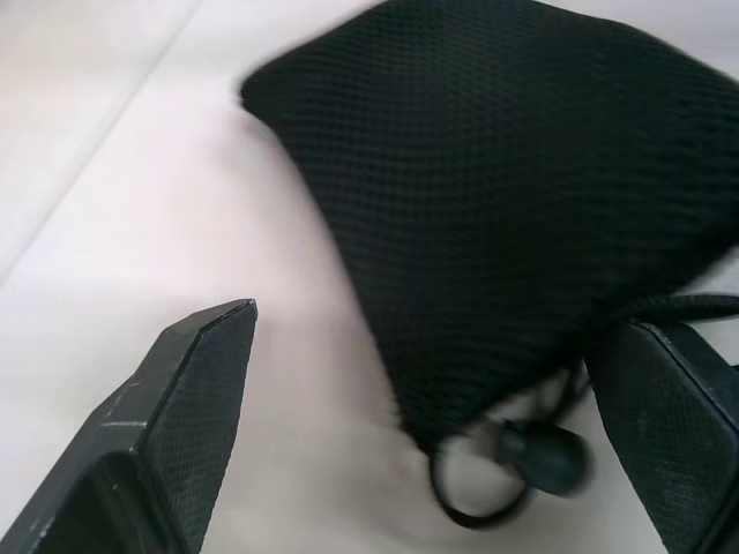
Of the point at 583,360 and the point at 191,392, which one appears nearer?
the point at 191,392

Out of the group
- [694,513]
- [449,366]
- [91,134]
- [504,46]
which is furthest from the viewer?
[91,134]

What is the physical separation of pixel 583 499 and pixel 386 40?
0.416 ft

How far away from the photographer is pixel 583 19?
0.381ft

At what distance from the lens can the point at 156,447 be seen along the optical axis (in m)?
0.058

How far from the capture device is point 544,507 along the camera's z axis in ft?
0.284

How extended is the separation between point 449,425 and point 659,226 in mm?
52

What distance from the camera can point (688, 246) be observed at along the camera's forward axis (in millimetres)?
81

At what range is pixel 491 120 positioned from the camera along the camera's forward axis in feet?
0.358

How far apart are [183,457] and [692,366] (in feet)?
0.246

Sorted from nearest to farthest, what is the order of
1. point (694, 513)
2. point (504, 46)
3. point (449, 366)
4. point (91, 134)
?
point (694, 513)
point (449, 366)
point (504, 46)
point (91, 134)

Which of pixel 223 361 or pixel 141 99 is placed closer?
pixel 223 361

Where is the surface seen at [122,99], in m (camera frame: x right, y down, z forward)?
(-0.097, -0.070, 0.177)

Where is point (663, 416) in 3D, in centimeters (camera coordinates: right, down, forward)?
(4.5, 2.1, 6.9)

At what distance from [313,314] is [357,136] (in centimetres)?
4.7

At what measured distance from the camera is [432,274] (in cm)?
9.2

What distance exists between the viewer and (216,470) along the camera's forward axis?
0.077m

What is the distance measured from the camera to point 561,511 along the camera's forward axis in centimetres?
8.6

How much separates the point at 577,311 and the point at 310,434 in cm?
5.9

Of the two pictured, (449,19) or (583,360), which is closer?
(583,360)

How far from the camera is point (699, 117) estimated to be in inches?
3.43

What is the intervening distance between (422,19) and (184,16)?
0.378 ft

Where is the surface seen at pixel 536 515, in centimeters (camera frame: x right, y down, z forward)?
(3.1, 4.5, 8.6)
